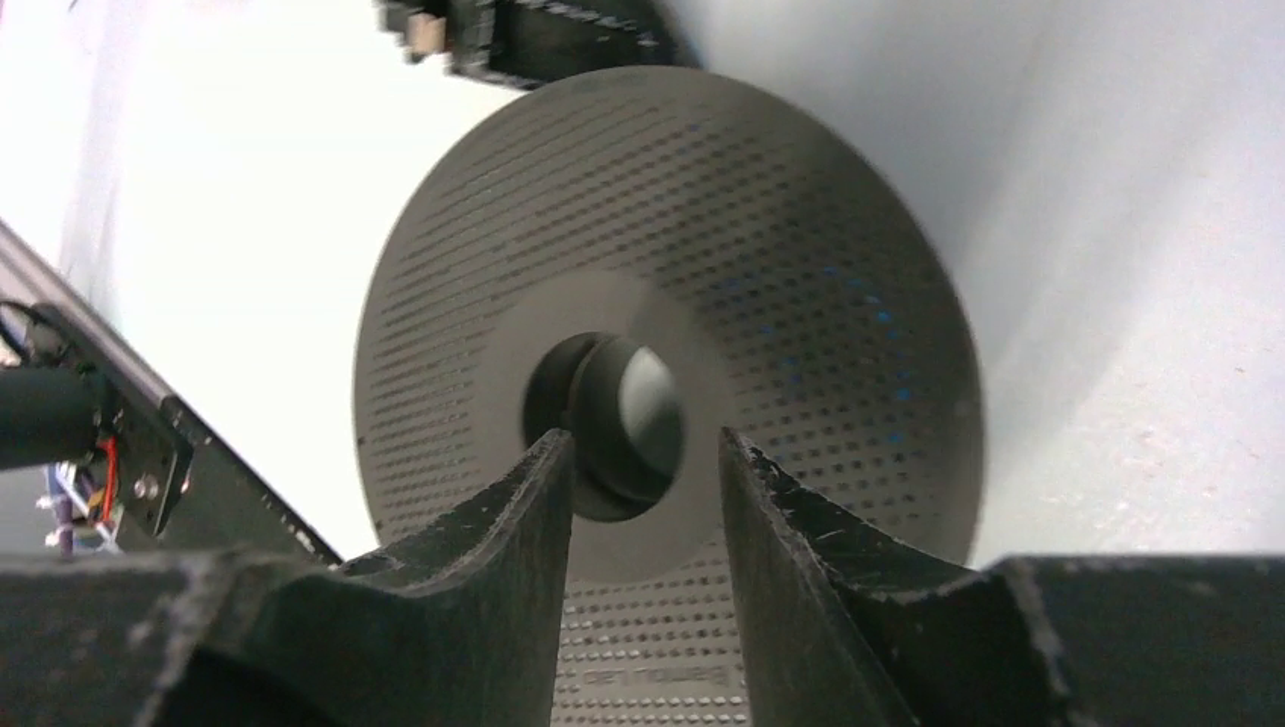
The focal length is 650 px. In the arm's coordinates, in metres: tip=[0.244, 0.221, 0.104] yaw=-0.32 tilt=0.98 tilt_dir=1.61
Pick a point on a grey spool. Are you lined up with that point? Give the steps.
Grey spool: pixel (649, 211)
Going straight down, the gripper lands at: (697, 430)
Gap right in the image ≈ -0.011 m
Gap up in the image ≈ 0.059 m
Image right, in the arm's axes = (cos(yaw), sin(yaw)) = (cos(-0.32), sin(-0.32)) = (0.949, -0.315)
Image up, in the arm's axes = (-sin(yaw), cos(yaw)) = (0.315, 0.949)
Move = gap right · image right + gap up · image up = -0.011 · (0.949, -0.315) + 0.059 · (0.315, 0.949) = (0.008, 0.059) m
Target = tip + move = (0.244, 0.221) + (0.008, 0.059) = (0.252, 0.280) m
Distance to move = √(0.008² + 0.059²) = 0.060 m
Lined up (within 0.02 m)? 0.060 ≥ 0.02, so no
